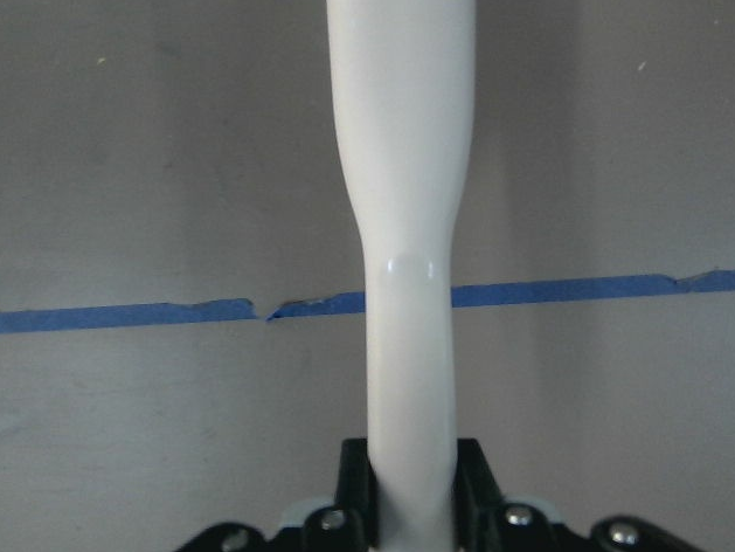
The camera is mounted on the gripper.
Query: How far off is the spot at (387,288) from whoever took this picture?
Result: 14.0 centimeters
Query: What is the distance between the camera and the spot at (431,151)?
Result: 14.0 centimeters
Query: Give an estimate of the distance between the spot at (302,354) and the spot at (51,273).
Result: 11.9 centimeters
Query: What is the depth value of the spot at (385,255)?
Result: 14.1 centimeters
